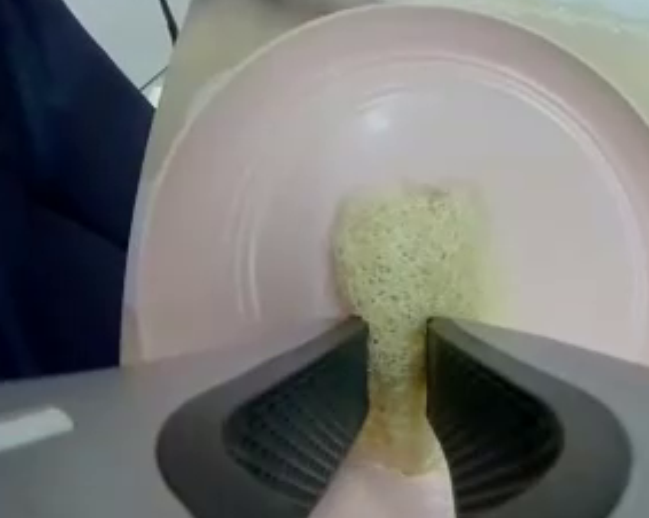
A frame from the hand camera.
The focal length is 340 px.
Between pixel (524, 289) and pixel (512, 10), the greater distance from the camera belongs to pixel (512, 10).
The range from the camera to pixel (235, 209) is 0.147 m.
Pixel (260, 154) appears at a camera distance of 0.149 m.
